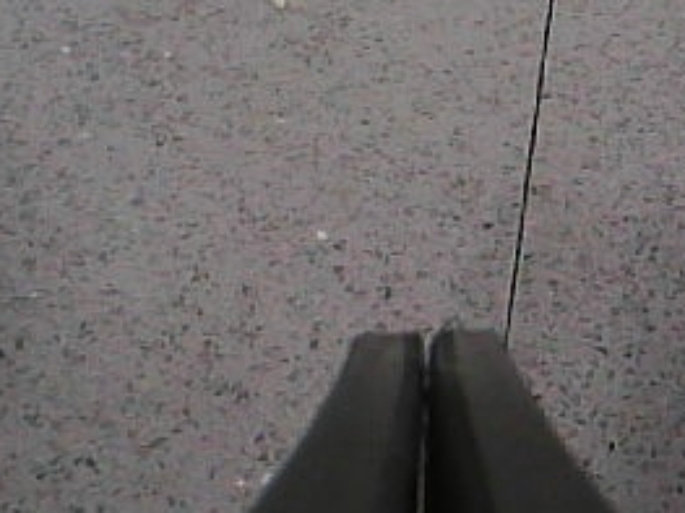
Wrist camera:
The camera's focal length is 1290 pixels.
Which is more close to camera, the spot at (274, 329) or the spot at (337, 108)?
the spot at (274, 329)
Which is more close to camera, the spot at (154, 305) or the spot at (326, 110)?
the spot at (154, 305)
Which is more close to camera, the spot at (418, 201) or the spot at (6, 490)?
the spot at (6, 490)
Estimate the distance that separates the spot at (418, 201) and the spot at (326, 110).
1.8 inches
What's the distance from my viewpoint to the spot at (300, 321)?
12.7 inches
In three-dimensional space, how far apart are the spot at (154, 305) and the spot at (6, 490)?
2.2 inches
